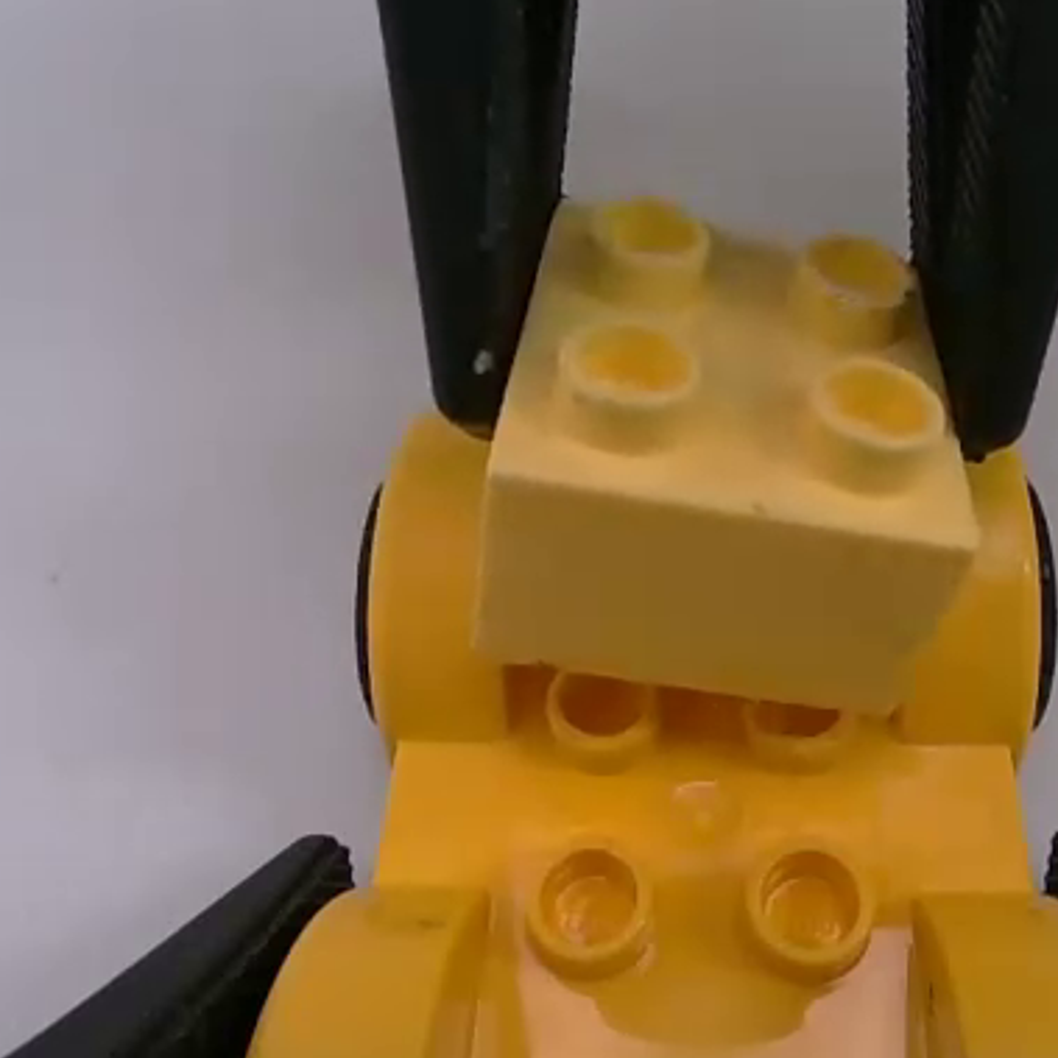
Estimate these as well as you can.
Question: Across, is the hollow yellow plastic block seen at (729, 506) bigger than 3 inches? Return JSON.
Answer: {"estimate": false}

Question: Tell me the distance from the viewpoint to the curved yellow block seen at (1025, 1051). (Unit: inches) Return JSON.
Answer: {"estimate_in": 2.7}

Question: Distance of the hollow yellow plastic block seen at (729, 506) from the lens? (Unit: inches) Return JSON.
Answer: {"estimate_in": 2.7}

